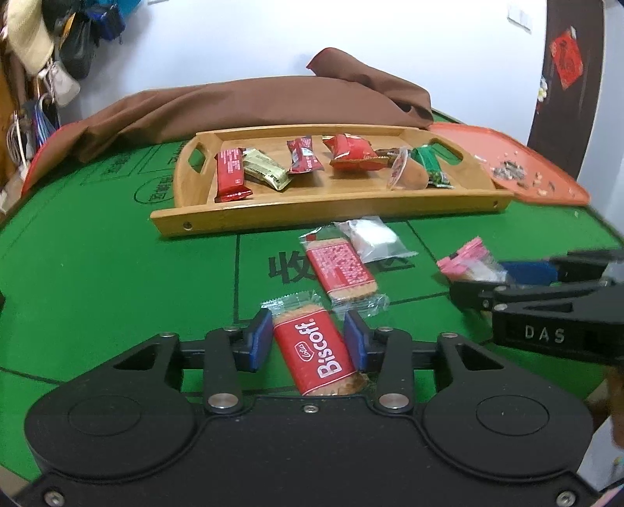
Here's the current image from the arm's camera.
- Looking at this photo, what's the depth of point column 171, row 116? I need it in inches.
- 17.9 inches
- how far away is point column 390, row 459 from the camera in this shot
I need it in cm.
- 4.4 centimeters
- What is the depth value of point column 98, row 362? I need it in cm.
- 13.9 centimeters
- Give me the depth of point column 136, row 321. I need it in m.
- 0.169 meters
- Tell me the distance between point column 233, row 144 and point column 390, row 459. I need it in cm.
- 44.2 centimeters
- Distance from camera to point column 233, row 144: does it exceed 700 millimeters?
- No
